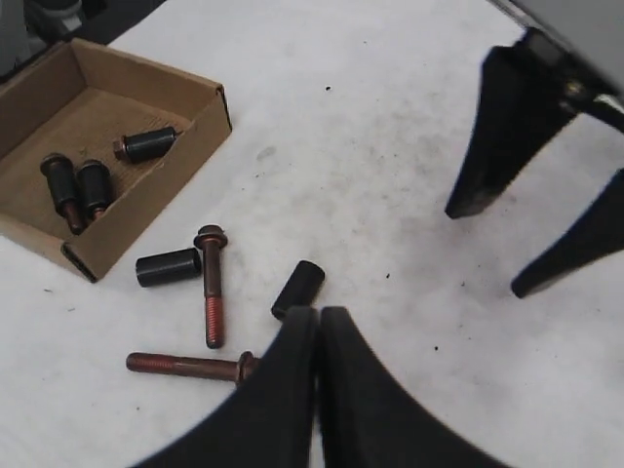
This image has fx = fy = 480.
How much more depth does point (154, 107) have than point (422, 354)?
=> roughly 146 millimetres
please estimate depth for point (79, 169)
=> roughly 331 millimetres
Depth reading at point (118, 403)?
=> roughly 247 millimetres
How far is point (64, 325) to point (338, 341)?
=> roughly 236 millimetres
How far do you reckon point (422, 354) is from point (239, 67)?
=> roughly 287 millimetres
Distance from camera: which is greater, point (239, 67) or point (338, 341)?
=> point (239, 67)
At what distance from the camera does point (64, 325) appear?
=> roughly 277 millimetres
